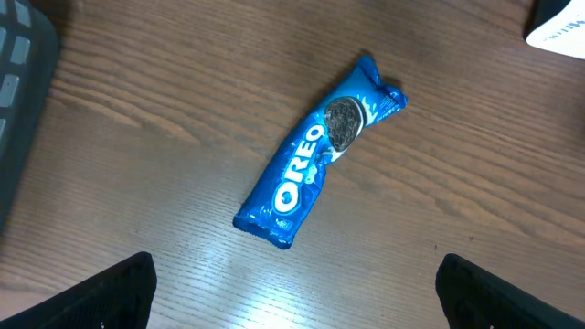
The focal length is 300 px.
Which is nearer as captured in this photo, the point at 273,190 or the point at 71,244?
the point at 273,190

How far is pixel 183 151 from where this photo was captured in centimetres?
29.2

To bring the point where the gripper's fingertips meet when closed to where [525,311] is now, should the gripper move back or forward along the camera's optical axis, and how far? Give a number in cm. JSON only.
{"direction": "back", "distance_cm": 3.4}

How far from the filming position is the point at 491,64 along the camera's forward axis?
29.2 cm

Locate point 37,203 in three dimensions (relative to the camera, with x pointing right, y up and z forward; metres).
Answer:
(-0.257, -0.038, 0.293)

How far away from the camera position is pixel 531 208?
30.2 cm

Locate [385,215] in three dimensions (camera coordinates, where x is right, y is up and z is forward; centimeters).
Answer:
(9.1, -5.0, 30.0)

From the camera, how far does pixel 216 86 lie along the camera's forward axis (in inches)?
11.38

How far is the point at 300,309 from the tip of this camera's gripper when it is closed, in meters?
0.239

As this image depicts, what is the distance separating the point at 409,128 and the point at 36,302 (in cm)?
41.6

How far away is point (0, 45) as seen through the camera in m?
0.221

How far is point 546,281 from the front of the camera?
30.7cm

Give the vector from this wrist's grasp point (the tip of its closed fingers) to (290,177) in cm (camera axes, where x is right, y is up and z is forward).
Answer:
(-0.4, 2.3, 17.3)

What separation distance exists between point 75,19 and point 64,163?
5.49 inches

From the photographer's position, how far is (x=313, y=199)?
0.278 metres

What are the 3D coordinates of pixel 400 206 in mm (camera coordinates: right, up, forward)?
(107, -42, 300)

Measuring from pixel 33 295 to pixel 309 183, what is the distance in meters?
0.303

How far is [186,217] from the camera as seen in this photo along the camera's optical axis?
296mm

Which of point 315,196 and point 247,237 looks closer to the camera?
point 315,196

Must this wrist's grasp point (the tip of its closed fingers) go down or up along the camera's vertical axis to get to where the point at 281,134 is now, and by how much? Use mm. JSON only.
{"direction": "up", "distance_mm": 64}

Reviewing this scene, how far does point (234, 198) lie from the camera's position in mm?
296

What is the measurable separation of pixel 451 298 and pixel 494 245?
0.272 m

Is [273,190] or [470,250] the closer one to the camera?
[273,190]

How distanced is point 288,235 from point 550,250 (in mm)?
274

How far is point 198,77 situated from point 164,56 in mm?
39
